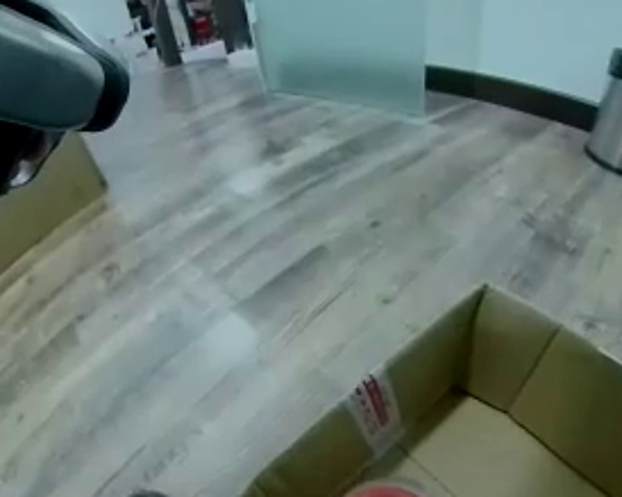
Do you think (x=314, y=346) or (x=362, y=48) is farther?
(x=362, y=48)

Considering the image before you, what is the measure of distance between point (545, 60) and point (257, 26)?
113.7 centimetres

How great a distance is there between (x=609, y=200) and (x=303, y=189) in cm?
69.4

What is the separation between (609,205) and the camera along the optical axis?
1.925ft

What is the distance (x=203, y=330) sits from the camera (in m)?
0.54

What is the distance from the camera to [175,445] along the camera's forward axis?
0.40m

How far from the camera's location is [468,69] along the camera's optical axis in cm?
112.9

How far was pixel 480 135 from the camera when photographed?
911 mm

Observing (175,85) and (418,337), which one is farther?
(175,85)

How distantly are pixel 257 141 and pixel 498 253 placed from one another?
82.3 cm

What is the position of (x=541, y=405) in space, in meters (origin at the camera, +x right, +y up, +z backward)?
(0.226, -0.149, -0.266)

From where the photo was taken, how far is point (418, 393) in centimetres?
30.0

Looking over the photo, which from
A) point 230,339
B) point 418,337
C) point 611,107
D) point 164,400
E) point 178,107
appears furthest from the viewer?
point 178,107

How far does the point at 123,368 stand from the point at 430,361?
0.48 m

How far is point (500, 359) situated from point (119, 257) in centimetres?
79.5

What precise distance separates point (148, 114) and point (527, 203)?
1.87 meters

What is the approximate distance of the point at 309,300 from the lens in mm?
540

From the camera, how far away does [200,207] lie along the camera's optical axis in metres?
0.85

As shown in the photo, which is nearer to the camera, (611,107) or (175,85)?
(611,107)

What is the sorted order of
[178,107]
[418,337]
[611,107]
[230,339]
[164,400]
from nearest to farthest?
[418,337] < [164,400] < [230,339] < [611,107] < [178,107]

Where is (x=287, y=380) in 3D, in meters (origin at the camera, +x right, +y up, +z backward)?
(-0.036, -0.170, -0.437)

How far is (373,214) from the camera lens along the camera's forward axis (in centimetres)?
68.5

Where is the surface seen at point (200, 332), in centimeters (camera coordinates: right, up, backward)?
(-17.7, -12.6, -54.1)
